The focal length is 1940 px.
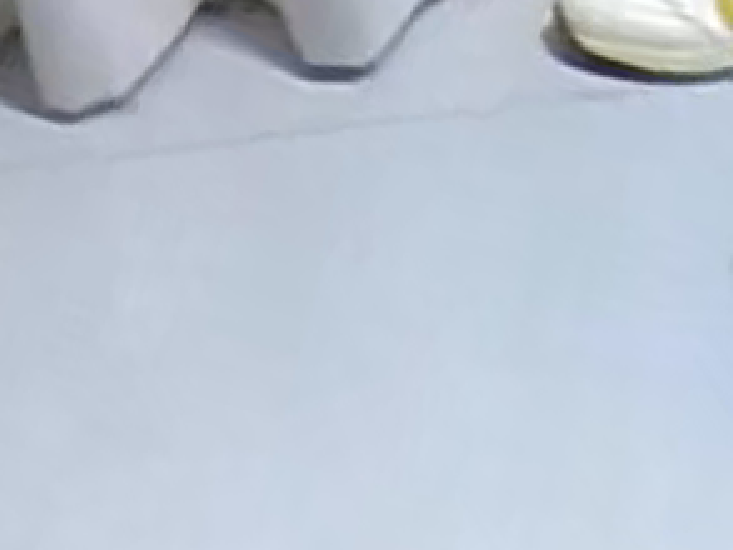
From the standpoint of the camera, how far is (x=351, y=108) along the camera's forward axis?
1.191 metres

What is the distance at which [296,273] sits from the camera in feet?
3.848

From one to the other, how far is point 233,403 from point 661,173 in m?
0.287

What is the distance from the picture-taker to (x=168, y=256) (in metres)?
1.187

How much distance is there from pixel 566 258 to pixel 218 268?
21.4 cm

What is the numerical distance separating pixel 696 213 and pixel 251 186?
27.2 centimetres

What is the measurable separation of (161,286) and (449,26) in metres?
0.235

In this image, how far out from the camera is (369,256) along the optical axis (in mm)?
1162

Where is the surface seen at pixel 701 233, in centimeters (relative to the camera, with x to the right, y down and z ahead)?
(19.0, -2.3, 109.1)

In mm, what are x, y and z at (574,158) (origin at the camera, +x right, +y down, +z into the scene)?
(123, -69, 1149)

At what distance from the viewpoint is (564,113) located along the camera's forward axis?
1.172m

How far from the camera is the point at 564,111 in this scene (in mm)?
1172

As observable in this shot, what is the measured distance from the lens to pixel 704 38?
114.8 cm

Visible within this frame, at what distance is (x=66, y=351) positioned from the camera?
1189 mm

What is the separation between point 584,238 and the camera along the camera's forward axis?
1.119 m

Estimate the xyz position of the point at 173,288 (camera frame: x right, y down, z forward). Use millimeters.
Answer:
(-115, 8, 1188)

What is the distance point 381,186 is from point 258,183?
0.076 meters

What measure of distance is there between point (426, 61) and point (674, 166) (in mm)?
172
